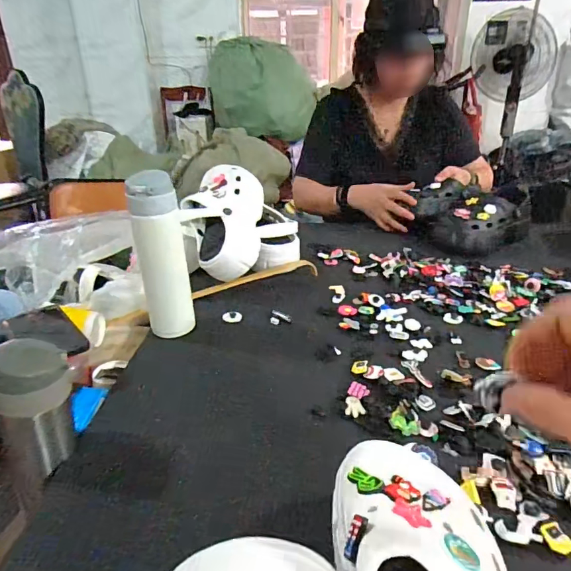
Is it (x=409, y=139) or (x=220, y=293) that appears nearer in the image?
(x=220, y=293)

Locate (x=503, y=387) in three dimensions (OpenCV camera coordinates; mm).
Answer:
(118, 56, 236)

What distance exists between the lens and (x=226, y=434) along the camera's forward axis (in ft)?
1.865

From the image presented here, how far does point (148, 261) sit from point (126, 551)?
0.340 meters

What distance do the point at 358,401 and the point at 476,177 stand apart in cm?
81.1

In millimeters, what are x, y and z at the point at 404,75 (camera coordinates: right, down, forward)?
(271, -479, 992)

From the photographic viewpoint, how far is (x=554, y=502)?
0.381 metres

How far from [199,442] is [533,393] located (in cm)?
42.9

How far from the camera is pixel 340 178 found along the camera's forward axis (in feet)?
4.018

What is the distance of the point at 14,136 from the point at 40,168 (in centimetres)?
19.8

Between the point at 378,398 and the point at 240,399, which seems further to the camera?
the point at 240,399

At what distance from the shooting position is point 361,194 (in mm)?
1016

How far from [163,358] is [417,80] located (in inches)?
34.21

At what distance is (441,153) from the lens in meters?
1.188

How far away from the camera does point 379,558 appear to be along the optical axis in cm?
23.9

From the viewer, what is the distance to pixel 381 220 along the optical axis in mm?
1013

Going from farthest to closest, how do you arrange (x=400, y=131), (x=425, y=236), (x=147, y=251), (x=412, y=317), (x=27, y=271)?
1. (x=400, y=131)
2. (x=425, y=236)
3. (x=27, y=271)
4. (x=412, y=317)
5. (x=147, y=251)

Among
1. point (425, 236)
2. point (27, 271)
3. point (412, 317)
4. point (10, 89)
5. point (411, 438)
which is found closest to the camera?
point (411, 438)

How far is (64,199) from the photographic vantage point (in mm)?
2486

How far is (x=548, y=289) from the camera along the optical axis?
73.7cm

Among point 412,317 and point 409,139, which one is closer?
point 412,317

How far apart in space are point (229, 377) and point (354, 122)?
2.709ft

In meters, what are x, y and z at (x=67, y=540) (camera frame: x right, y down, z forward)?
(-0.223, 0.261, 0.445)
